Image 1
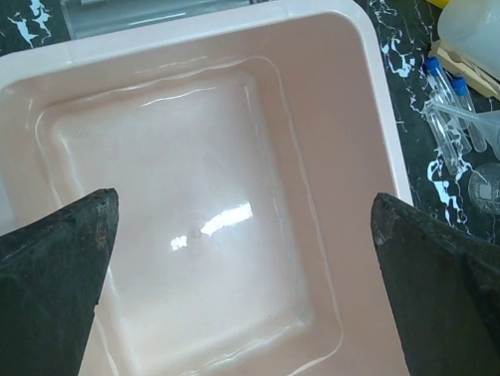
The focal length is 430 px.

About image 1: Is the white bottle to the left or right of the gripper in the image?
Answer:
Right.
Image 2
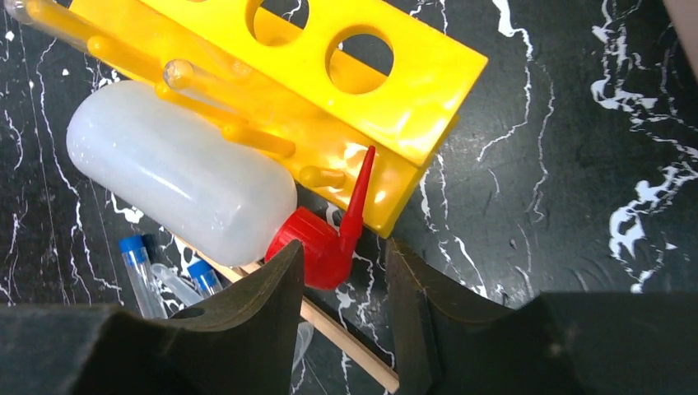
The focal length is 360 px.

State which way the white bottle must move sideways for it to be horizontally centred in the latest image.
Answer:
Right.
